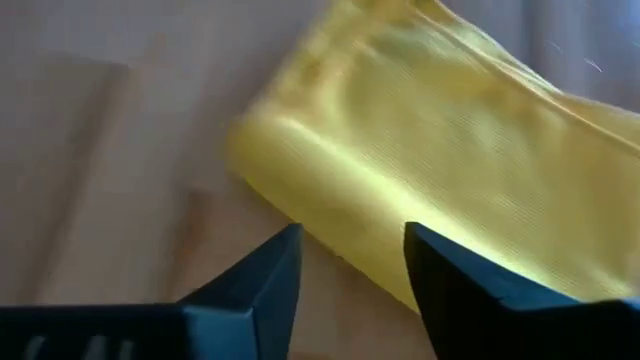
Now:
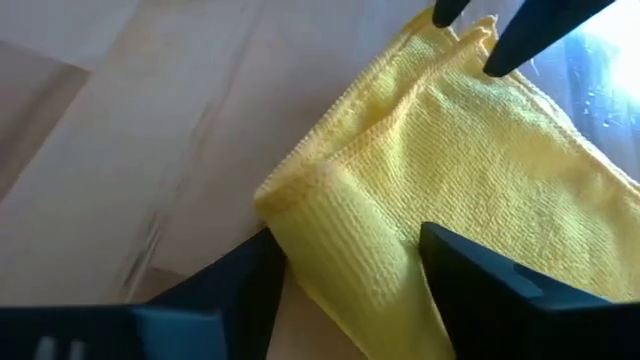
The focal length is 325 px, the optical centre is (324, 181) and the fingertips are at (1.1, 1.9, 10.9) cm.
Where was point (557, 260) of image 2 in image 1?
[474, 165]
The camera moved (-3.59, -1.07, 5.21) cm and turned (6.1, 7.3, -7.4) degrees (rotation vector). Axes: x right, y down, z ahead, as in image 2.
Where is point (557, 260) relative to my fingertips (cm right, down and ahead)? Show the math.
Match in image 1: (474, 165)
Lens distortion: small
With the camera's turn undone = (474, 165) rotated by (-6.1, -7.3, 7.4) degrees = (425, 216)
Parallax in x = 425 − 557 = -132 px
Pixels from centre = 425 − 324 = 101 px
Depth = (focal length × move right − pixels from centre × move ahead) / parallax = (325 × (-3.59) − 101 × 5.21) / (-132) = (-1166.75 − 526.21) / (-132) = -1692.96 / (-132) = 12.8 cm
Right of the camera ≈ 9.3 cm
Down from the camera ≈ 3.2 cm
From the fingertips = (right, down, depth) − fingertips = (9.3, 3.2, 12.8) − (1.1, 1.9, 10.9) = (8.2, 1.3, 1.9) cm
Between the fingers? no
